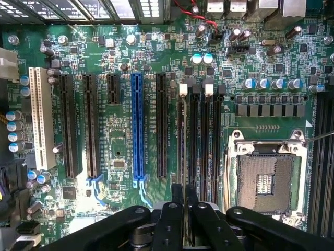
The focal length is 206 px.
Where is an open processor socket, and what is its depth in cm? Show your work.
Position in the image: (266, 180)
Edges: (224, 174), (305, 178)
Apparent size = √((305 − 224)² + (178 − 174)²) = 81 px
Physical size ≈ 7.7 cm
Distance = focal length × physical size / apparent size = 206 × 7.7 / 81 = 19.6 cm
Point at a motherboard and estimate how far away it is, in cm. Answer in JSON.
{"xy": [120, 157], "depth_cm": 18.8}
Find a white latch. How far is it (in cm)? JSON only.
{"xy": [183, 88], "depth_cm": 16.3}
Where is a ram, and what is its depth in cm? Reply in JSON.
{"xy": [180, 151], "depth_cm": 18.6}
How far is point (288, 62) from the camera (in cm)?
17.9
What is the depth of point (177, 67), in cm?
17.9
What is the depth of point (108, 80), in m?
0.170
